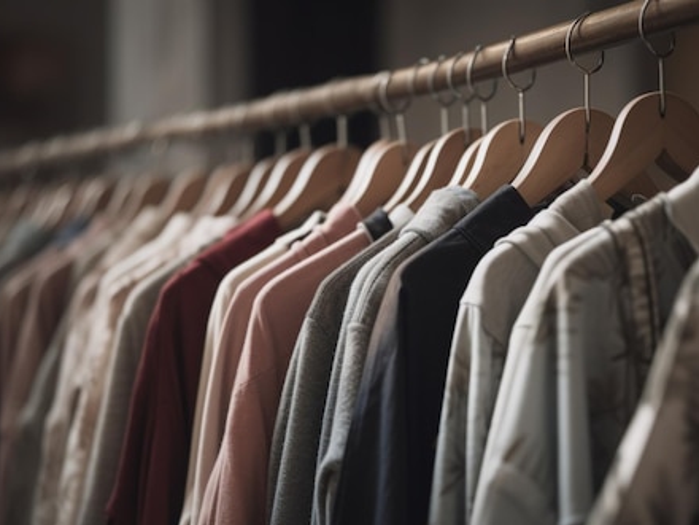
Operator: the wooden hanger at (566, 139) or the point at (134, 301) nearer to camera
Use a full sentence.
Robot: Between the wooden hanger at (566, 139) and the point at (134, 301), the one closer to the camera is the wooden hanger at (566, 139).
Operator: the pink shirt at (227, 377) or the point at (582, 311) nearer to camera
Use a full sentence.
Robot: Between the pink shirt at (227, 377) and the point at (582, 311), the one closer to the camera is the point at (582, 311).
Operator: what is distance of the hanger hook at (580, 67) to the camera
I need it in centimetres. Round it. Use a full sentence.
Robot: The camera sees the hanger hook at (580, 67) at a depth of 179 cm.
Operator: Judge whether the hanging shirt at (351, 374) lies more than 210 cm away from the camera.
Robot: Nope
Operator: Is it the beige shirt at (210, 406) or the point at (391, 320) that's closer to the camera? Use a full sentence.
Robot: Out of the beige shirt at (210, 406) and the point at (391, 320), closest to the camera is the point at (391, 320).
